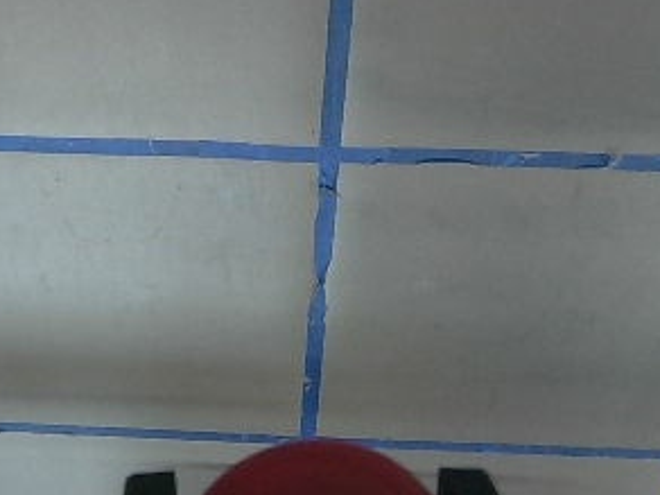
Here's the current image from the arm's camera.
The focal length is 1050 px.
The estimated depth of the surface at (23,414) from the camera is 64.8 cm.
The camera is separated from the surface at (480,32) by 44.9 cm.
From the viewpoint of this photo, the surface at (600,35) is 45.2 cm away.
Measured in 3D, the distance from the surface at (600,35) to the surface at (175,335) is 28.4 cm.
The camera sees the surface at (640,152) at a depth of 50.1 cm.
